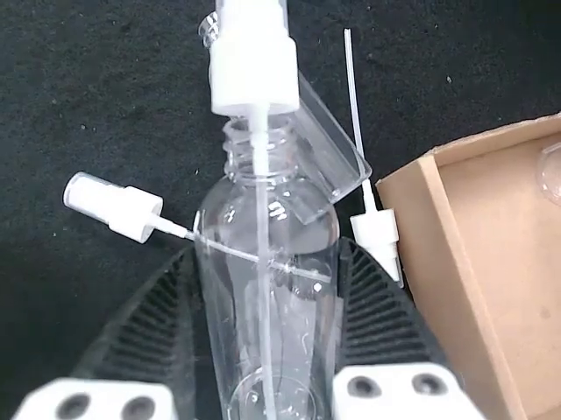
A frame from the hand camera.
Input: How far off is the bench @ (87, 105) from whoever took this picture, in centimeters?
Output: Depth: 21.0 cm.
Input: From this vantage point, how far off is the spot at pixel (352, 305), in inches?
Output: Maybe 4.1 in.
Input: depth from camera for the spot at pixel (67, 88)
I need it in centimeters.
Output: Estimated at 21.0 cm.
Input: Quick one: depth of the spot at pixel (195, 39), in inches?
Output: Approximately 8.9 in.
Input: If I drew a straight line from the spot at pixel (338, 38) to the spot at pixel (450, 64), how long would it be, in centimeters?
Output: Around 7.1 cm.
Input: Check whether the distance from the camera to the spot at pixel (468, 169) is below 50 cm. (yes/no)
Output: Yes
